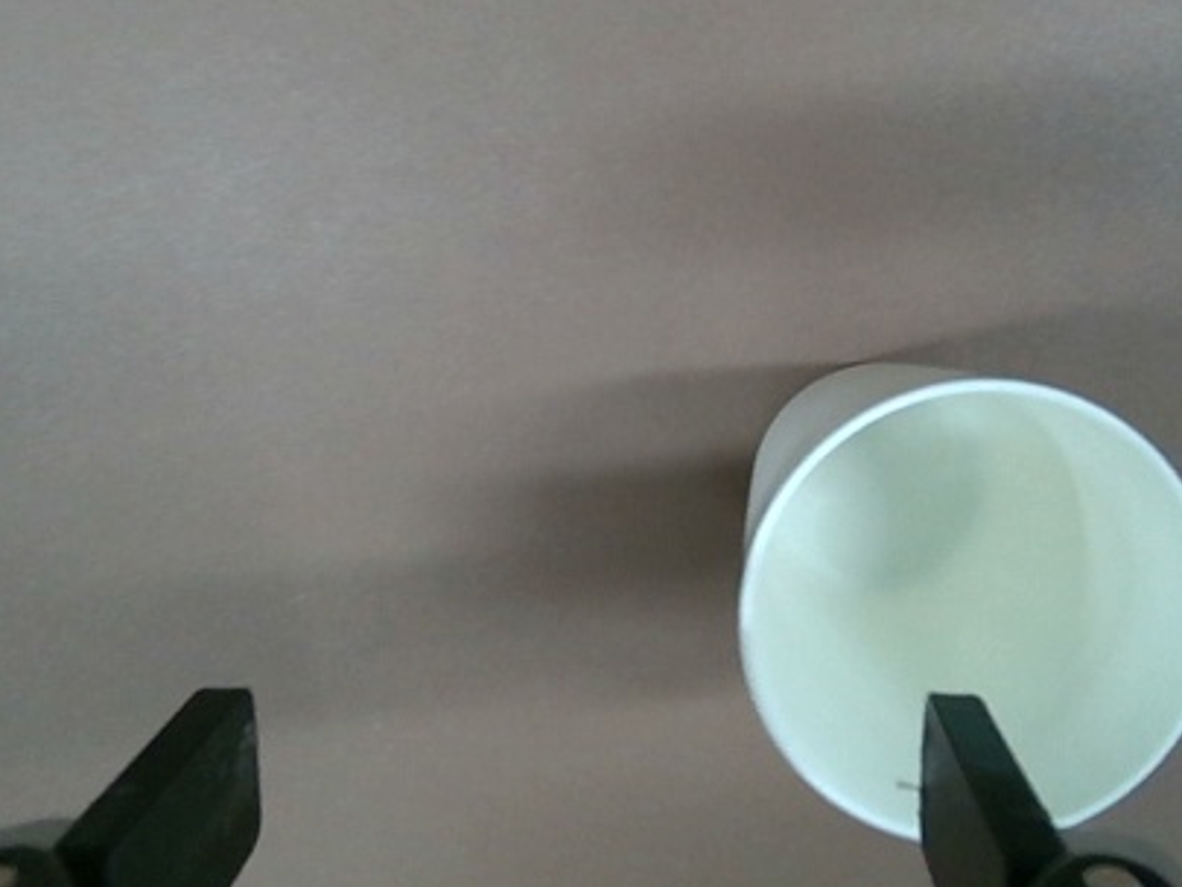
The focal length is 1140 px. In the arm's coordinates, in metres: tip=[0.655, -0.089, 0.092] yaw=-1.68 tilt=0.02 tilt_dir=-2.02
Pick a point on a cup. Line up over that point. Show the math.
Cup: at (958, 532)
Going straight down, the gripper lands at: (609, 556)
Error right in the picture ≈ 0.081 m
Error up in the picture ≈ 0.005 m
Picture right, in the arm's axes = (cos(yaw), sin(yaw)) = (cos(-1.68), sin(-1.68)) = (-0.109, -0.994)
Picture up, in the arm's axes = (-sin(yaw), cos(yaw)) = (0.994, -0.109)
Move = error right × picture right + error up × picture up = 0.081 × (-0.109, -0.994) + 0.005 × (0.994, -0.109) = (-0.004, -0.081) m
Target = tip + move = (0.655, -0.089) + (-0.004, -0.081) = (0.651, -0.170) m
Distance to move = √((-0.004)² + (-0.081)²) = 0.081 m
Already lined up (within 0.02 m)? 0.081 ≥ 0.02, so no
